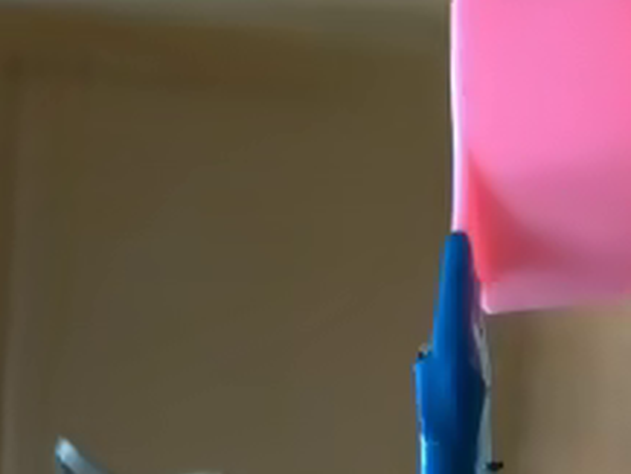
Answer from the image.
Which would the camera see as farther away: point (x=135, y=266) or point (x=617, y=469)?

Point (x=135, y=266)

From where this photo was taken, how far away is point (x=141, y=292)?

1.120m

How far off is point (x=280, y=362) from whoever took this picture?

1.123m

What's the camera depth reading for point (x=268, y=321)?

1.124m

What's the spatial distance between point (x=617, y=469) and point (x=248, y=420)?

0.485m

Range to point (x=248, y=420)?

1.121m

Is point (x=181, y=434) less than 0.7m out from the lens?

No

